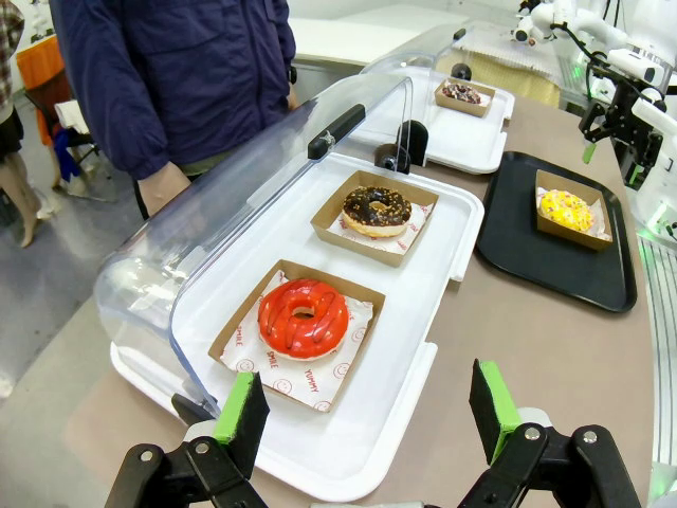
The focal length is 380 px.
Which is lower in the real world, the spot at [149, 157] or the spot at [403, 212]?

The spot at [403, 212].

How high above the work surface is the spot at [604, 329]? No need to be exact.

Approx. 0 cm.

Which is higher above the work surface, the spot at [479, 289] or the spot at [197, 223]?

The spot at [197, 223].

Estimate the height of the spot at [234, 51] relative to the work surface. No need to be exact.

Approx. 18 cm.

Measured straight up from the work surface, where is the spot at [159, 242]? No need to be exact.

Approx. 17 cm.

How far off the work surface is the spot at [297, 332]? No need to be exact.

Approx. 4 cm.

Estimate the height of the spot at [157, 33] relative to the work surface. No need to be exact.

Approx. 25 cm.

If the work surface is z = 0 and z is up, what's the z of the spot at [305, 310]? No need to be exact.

Approx. 4 cm.

